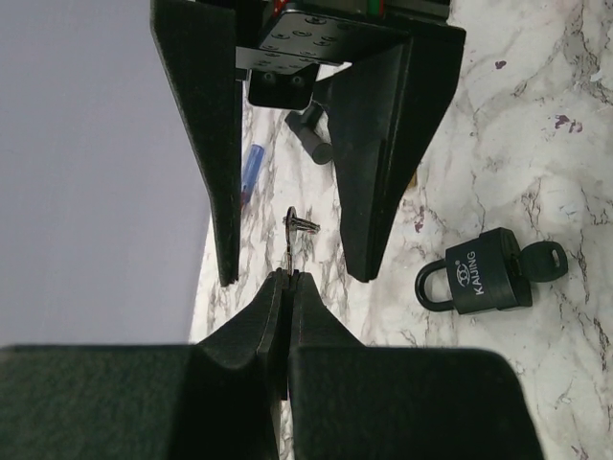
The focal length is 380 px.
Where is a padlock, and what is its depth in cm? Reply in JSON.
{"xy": [490, 273], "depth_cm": 25.8}
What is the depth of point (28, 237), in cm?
56.9
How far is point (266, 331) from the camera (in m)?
0.09
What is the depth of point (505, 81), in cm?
30.5
